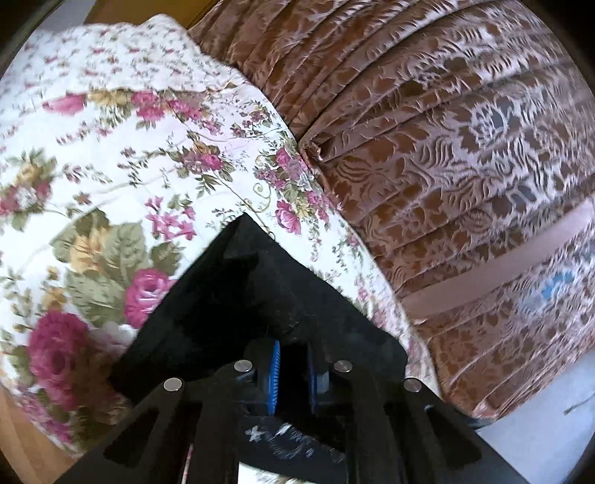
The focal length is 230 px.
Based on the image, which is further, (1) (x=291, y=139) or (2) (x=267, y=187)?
(1) (x=291, y=139)

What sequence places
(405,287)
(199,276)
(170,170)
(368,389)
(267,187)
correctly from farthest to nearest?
(405,287)
(267,187)
(170,170)
(199,276)
(368,389)

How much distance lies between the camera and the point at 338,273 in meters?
0.394

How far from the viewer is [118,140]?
163 millimetres

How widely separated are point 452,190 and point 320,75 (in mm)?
392

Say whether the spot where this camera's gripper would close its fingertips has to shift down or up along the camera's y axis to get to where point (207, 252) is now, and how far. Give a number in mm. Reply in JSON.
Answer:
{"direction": "up", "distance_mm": 41}

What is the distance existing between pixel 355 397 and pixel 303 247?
0.956 feet

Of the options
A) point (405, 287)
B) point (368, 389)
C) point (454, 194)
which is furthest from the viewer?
point (405, 287)

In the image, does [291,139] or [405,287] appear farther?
[405,287]

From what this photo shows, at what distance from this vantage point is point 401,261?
1.967 feet

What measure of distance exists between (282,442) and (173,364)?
123 millimetres

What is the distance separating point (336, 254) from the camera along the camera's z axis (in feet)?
1.380

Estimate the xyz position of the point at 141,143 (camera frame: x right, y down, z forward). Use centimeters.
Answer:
(-16.9, -12.9, 19.0)

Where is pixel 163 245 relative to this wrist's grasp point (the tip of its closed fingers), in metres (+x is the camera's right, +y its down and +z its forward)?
(-0.115, -0.047, 0.049)

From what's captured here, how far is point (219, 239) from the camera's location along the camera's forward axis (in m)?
0.236

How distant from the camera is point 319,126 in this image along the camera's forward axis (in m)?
0.448

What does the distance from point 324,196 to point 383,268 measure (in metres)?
0.289

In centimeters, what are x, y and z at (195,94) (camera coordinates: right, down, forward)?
(-17.0, -28.8, 29.5)

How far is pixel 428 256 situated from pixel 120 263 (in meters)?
0.629

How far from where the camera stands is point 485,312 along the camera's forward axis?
0.543m

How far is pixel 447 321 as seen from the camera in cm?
63.9

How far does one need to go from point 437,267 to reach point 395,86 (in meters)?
0.517

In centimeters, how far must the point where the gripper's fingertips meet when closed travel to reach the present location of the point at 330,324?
17.7

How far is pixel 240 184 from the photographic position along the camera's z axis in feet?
0.992

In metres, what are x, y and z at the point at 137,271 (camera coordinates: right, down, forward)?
(-0.122, 0.009, 0.150)

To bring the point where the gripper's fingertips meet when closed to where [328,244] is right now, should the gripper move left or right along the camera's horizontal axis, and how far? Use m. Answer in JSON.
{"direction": "right", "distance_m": 0.066}

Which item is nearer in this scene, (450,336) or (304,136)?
(304,136)
